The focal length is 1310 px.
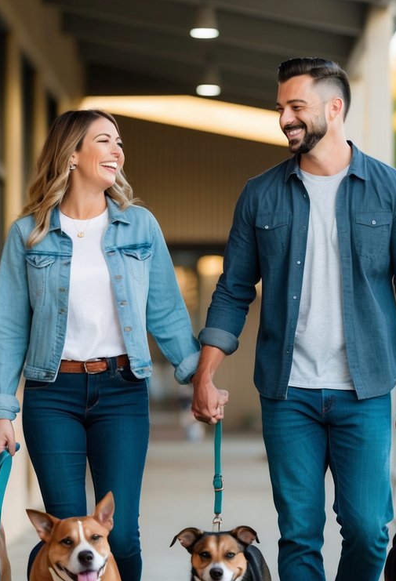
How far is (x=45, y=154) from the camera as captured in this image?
15.3 feet

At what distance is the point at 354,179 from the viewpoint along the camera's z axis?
455 cm

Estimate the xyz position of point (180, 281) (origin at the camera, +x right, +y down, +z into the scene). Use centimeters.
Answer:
(-29, -16, 2213)

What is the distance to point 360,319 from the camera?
14.6 ft

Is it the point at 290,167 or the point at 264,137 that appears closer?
the point at 290,167

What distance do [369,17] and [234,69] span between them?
378cm

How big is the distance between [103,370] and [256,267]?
71cm

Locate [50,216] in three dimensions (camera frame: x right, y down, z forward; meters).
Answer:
(-0.51, -0.26, 4.58)

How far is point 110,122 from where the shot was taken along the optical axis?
469cm

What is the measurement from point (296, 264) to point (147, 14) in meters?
9.42

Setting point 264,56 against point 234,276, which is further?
point 264,56

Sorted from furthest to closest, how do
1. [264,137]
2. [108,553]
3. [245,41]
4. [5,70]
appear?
[264,137] → [245,41] → [5,70] → [108,553]

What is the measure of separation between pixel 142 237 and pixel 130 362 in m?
0.47

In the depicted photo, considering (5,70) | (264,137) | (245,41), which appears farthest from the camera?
(264,137)

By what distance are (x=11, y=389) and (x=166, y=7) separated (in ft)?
31.0

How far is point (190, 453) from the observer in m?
18.3

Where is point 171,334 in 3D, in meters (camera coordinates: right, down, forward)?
(-0.10, 0.16, 4.81)

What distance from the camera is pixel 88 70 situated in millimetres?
17568

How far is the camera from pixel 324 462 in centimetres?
456

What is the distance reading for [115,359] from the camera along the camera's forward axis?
4.48m

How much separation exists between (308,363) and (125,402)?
0.64 metres

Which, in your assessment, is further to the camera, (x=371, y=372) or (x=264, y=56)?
(x=264, y=56)

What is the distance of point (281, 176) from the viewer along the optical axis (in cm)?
465
